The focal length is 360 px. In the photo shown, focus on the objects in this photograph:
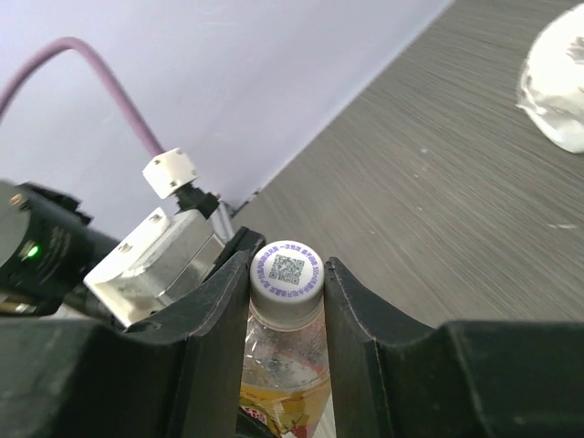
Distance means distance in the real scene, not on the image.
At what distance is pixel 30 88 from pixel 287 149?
459 millimetres

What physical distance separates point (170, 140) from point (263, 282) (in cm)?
61.1

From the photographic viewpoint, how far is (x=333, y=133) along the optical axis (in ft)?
2.180

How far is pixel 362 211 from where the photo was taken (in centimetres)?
53.7

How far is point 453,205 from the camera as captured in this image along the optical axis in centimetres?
45.0

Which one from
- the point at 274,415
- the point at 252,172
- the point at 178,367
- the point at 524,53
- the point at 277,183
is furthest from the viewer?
the point at 252,172

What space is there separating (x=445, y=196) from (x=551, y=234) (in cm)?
12.6

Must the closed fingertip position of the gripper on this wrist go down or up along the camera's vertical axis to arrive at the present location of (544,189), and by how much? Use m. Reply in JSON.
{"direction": "up", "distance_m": 0.050}

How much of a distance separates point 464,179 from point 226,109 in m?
0.441

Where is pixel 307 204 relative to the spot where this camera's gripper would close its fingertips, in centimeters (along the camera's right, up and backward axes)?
(2.8, 4.2, -47.0)

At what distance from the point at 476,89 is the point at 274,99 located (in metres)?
0.359

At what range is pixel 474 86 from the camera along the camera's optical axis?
51.3cm

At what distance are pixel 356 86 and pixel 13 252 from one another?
27.04 inches

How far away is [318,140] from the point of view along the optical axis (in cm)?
68.3

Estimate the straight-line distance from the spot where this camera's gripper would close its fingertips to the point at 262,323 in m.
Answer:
0.028

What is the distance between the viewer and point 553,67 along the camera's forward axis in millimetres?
345

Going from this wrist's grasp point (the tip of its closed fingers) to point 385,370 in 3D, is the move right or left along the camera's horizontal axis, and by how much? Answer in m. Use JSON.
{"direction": "right", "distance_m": 0.016}

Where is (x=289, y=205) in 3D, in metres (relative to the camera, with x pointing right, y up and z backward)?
(-0.007, 0.023, -0.649)

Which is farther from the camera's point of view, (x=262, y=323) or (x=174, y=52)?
(x=174, y=52)

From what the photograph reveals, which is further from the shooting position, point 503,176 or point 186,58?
point 186,58

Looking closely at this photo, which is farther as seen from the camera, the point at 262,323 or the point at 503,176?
the point at 503,176

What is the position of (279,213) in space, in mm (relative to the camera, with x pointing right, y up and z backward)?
(-25, 10, -657)

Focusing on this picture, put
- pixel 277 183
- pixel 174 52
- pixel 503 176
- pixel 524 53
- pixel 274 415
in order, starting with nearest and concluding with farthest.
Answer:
pixel 274 415, pixel 503 176, pixel 524 53, pixel 174 52, pixel 277 183

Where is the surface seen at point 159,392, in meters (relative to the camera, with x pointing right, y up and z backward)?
(-0.021, -0.028, -0.056)

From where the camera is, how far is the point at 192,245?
0.514 ft

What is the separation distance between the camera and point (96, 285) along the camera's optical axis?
0.497ft

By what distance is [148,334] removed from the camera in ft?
0.219
